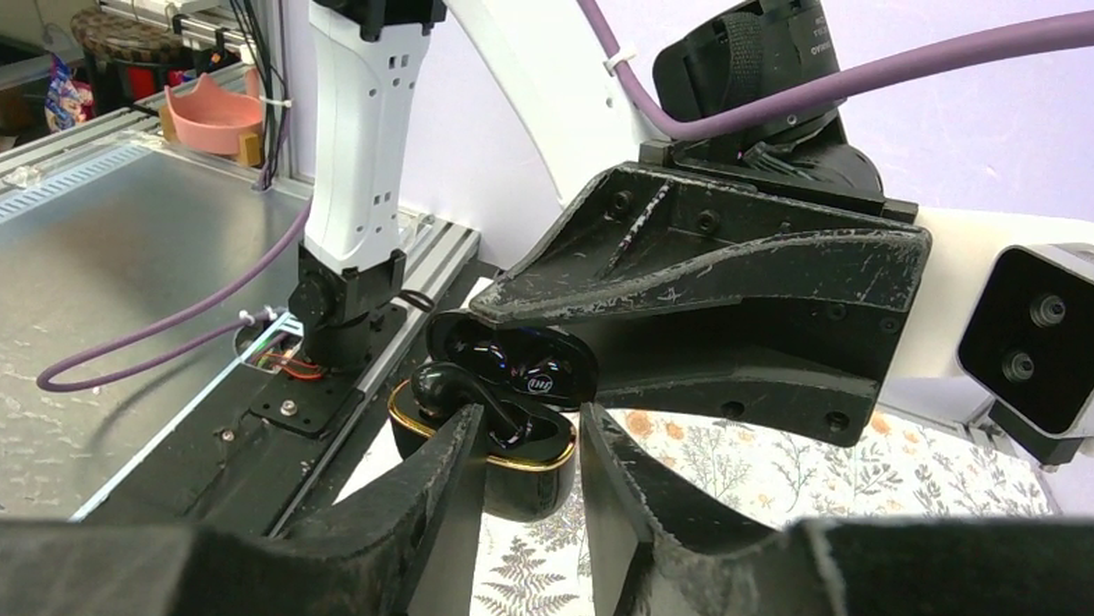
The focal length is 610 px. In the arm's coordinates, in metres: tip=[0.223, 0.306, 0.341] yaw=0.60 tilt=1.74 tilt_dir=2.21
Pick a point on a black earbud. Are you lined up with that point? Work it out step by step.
Black earbud: at (445, 386)
Spot straight below the gripper: (526, 432)
Offset right in the picture ≈ -0.022 m
Offset up in the picture ≈ 0.008 m
Picture right, in the arm's axes = (cos(yaw), sin(yaw)) = (cos(0.60), sin(0.60)) = (0.825, 0.565)
Picture up, in the arm's axes = (-sin(yaw), cos(yaw)) = (-0.565, 0.825)
Move = offset right × picture right + offset up × picture up = -0.022 × (0.825, 0.565) + 0.008 × (-0.565, 0.825) = (-0.023, -0.006) m
Target = tip + move = (0.223, 0.306) + (-0.023, -0.006) = (0.200, 0.300) m
Distance to move = √((-0.023)² + (-0.006)²) = 0.024 m
Lined up (within 0.02 m)? 0.024 ≥ 0.02, so no
